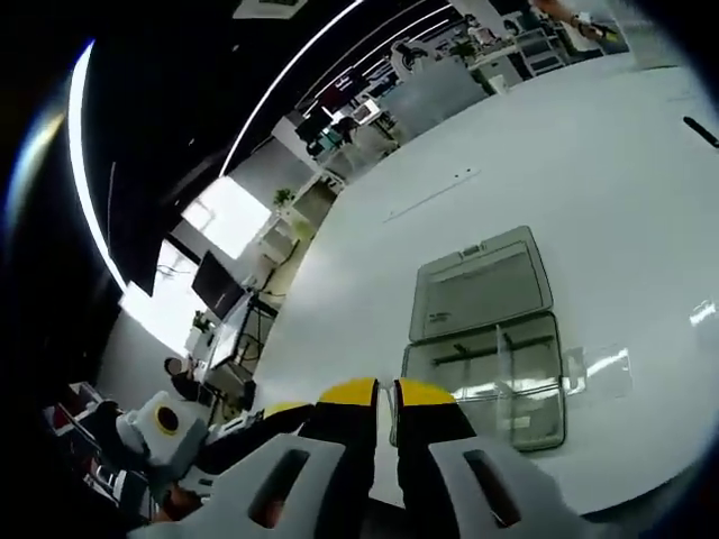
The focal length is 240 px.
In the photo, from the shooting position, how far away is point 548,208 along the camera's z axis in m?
0.27

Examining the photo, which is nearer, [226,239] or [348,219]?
[348,219]

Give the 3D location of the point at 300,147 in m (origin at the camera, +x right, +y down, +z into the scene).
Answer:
(-1.998, -3.283, 5.279)

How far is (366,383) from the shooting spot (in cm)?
10.1

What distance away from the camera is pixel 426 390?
0.09 metres

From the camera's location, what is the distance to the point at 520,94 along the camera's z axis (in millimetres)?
542

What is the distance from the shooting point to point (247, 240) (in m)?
4.52

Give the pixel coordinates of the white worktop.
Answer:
(629, 180)

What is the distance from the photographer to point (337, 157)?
2184mm

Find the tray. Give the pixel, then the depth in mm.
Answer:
[483, 375], 219 mm

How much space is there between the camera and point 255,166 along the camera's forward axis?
4.93 metres

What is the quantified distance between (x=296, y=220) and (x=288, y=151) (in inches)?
122.45

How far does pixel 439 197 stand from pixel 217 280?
843mm

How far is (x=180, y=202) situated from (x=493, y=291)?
5545 millimetres

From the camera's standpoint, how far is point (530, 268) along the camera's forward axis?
21.3cm

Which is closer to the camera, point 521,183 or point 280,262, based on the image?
point 521,183

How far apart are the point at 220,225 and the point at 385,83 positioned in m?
4.96

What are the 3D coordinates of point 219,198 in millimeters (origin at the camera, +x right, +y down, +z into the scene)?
(-3518, -1701, 4229)

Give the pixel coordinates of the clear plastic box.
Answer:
(483, 337)
